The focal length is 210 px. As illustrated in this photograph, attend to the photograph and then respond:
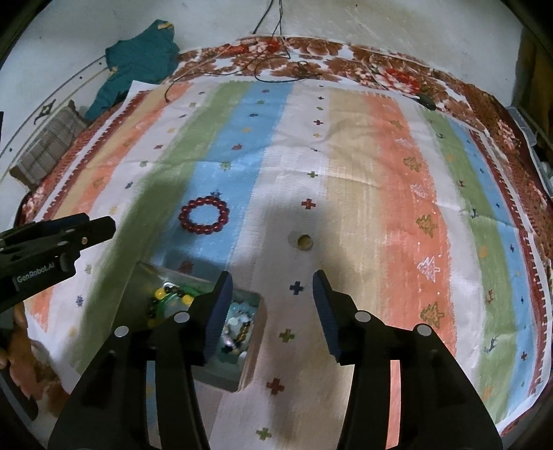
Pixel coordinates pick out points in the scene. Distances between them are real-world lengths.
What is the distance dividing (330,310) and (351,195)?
24.4 centimetres

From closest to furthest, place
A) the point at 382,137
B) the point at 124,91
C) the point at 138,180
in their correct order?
the point at 138,180 → the point at 382,137 → the point at 124,91

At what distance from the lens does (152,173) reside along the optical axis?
345mm

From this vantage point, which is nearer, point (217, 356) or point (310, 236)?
point (217, 356)

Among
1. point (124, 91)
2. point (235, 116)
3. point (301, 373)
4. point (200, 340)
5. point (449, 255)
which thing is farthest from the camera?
point (124, 91)

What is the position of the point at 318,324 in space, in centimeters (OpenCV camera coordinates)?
(4.6, 10.7, 21.2)

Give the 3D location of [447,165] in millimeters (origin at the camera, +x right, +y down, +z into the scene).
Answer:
(376, -132, 340)

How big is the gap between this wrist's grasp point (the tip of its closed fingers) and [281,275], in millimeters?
120

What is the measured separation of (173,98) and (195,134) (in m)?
0.272

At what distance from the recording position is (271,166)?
334 millimetres

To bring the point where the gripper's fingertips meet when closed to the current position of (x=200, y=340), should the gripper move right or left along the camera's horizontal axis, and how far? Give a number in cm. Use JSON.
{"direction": "left", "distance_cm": 2.9}

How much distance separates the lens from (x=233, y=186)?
320mm

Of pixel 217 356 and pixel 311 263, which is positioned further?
pixel 311 263

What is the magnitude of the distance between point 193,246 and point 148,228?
3.42 inches

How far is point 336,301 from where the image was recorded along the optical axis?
0.089m

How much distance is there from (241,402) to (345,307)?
17.8 centimetres

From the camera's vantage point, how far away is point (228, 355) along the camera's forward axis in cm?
19.7

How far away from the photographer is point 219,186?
322 millimetres

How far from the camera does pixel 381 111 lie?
433 mm

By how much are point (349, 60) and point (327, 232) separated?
0.719 m

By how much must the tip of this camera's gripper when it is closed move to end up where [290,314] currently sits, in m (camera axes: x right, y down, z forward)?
(0.015, 0.060, 0.092)

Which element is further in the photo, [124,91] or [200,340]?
[124,91]

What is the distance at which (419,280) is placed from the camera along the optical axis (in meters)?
0.231

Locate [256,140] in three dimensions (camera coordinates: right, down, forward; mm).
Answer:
(-36, -161, 376)

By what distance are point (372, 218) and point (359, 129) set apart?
223 millimetres

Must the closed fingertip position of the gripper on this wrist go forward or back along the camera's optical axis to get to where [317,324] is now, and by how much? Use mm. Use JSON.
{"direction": "forward", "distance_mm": 83}

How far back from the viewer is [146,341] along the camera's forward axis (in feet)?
0.209
